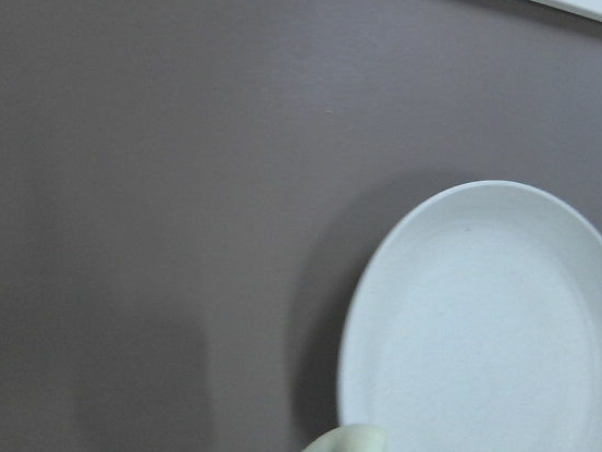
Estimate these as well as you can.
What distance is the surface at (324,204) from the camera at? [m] 0.264 metres or so.
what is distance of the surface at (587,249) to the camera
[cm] Looks like 29.5 centimetres.
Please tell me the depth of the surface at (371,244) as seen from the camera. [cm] 26.9 centimetres from the camera.
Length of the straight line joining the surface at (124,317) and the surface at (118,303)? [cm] Looks like 0.7 centimetres.
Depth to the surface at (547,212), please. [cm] About 28.9 centimetres from the camera.
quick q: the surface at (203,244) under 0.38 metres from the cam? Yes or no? yes
